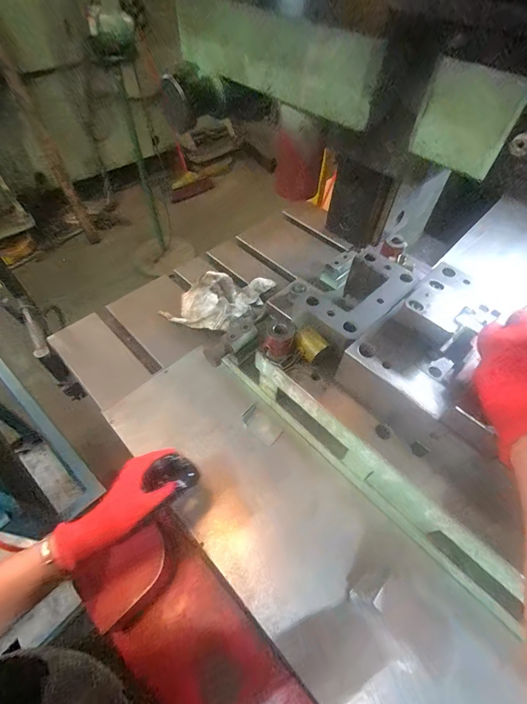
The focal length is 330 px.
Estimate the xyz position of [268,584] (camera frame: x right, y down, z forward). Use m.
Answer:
(0.006, 0.307, 0.435)

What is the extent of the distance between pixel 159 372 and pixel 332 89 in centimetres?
51.8

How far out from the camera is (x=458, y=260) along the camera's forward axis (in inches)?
38.78

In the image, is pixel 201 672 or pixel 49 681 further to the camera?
pixel 201 672

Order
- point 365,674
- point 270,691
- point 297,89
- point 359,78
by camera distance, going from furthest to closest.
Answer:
point 270,691 > point 365,674 > point 297,89 > point 359,78

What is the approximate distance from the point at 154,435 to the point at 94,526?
0.201 metres

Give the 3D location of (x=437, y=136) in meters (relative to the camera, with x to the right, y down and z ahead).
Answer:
(0.093, -0.115, 0.176)

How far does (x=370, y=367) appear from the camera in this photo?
40.5 cm

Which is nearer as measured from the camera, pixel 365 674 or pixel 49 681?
pixel 49 681

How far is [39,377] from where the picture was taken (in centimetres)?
161.7

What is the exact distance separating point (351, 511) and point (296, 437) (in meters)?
0.137

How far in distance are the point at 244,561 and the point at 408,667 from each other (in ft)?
0.736

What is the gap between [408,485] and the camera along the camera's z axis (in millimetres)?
411

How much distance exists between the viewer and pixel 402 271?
0.542m

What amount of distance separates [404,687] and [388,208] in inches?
21.77

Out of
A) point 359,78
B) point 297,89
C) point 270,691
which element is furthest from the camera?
point 270,691

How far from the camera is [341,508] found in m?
0.494

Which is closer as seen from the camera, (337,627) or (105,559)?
(337,627)

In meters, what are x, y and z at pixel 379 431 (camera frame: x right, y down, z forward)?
(0.152, 0.104, 0.430)

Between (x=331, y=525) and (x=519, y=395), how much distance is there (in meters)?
0.317

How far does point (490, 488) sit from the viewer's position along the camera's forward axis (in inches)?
14.25

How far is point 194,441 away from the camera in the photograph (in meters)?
0.547

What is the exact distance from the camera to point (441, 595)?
43.8 cm
